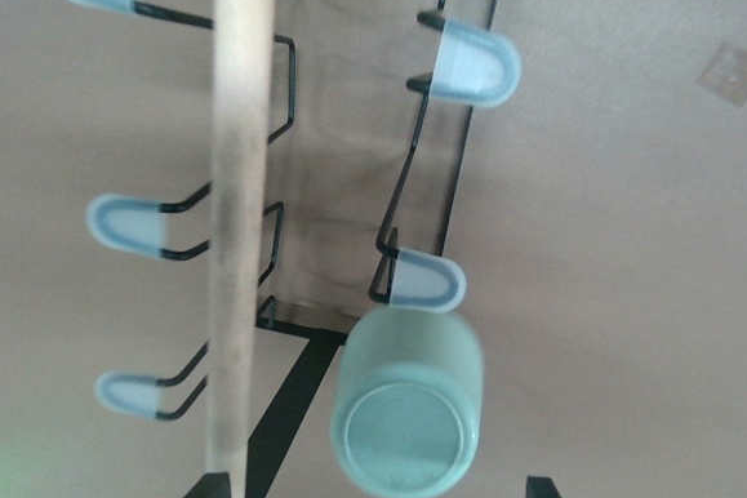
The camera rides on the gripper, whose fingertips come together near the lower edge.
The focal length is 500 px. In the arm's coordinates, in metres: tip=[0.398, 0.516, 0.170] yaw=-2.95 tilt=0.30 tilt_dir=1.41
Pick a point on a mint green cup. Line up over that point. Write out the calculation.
Mint green cup: at (410, 374)
Where the gripper would land: (397, 419)
Offset right in the image ≈ 0.006 m
Offset up in the image ≈ 0.018 m
Image right, in the arm's axes = (cos(yaw), sin(yaw)) = (cos(-2.95), sin(-2.95)) = (-0.982, -0.190)
Image up, in the arm's axes = (-sin(yaw), cos(yaw)) = (0.190, -0.982)
Move = offset right × image right + offset up × image up = 0.006 × (-0.982, -0.190) + 0.018 × (0.190, -0.982) = (-0.002, -0.019) m
New position = tip + move = (0.398, 0.516) + (-0.002, -0.019) = (0.396, 0.497) m
Distance to move = √((-0.002)² + (-0.019)²) = 0.019 m
Already lined up (within 0.02 m)? 0.019 < 0.02, so yes
